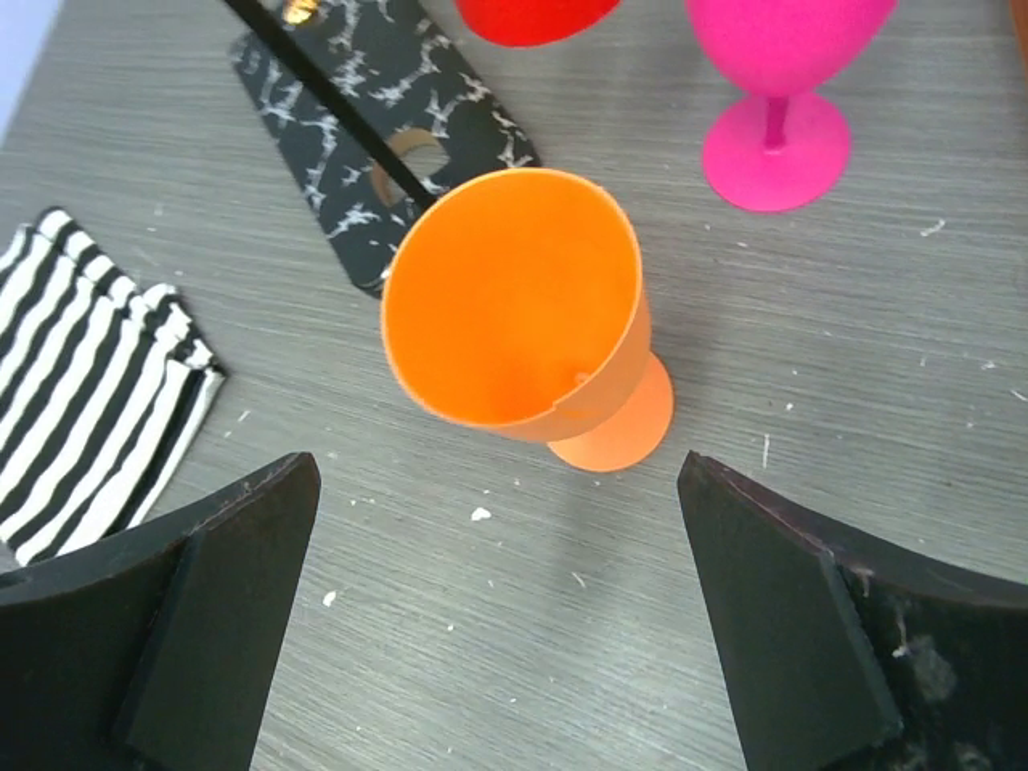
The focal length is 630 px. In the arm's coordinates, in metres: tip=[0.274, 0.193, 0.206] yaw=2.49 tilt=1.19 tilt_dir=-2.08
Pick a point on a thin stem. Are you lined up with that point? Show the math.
Thin stem: pixel (776, 127)
Where the gripper would land if lowered vertically: (627, 529)
Gap right in the picture: about 0.092 m
Gap up in the picture: about 0.196 m
Picture right, in the arm's axes = (cos(yaw), sin(yaw)) = (cos(2.49), sin(2.49)) = (-0.795, 0.606)
Picture up, in the arm's axes = (-sin(yaw), cos(yaw)) = (-0.606, -0.795)
Move = gap right * picture right + gap up * picture up = 0.092 * (-0.795, 0.606) + 0.196 * (-0.606, -0.795) = (-0.192, -0.100) m
New position = tip + move = (0.274, 0.193) + (-0.192, -0.100) = (0.082, 0.093) m
Length of the move = sqrt((-0.192)^2 + (-0.100)^2) = 0.216 m
Lined up (within 0.02 m)? 0.216 >= 0.02, so no
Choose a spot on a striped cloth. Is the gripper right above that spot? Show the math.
Striped cloth: pixel (113, 378)
Where the gripper would land if lowered vertically: (627, 529)
Gap right in the picture: about -0.364 m
Gap up in the picture: about 0.115 m
Picture right, in the arm's axes = (cos(yaw), sin(yaw)) = (cos(2.49), sin(2.49)) = (-0.795, 0.606)
Picture up, in the arm's axes = (-sin(yaw), cos(yaw)) = (-0.606, -0.795)
Move = gap right * picture right + gap up * picture up = -0.364 * (-0.795, 0.606) + 0.115 * (-0.606, -0.795) = (0.220, -0.312) m
New position = tip + move = (0.274, 0.193) + (0.220, -0.312) = (0.494, -0.119) m
Length of the move = sqrt(0.220^2 + (-0.312)^2) = 0.382 m
Lined up (within 0.02 m)? 0.382 >= 0.02, so no
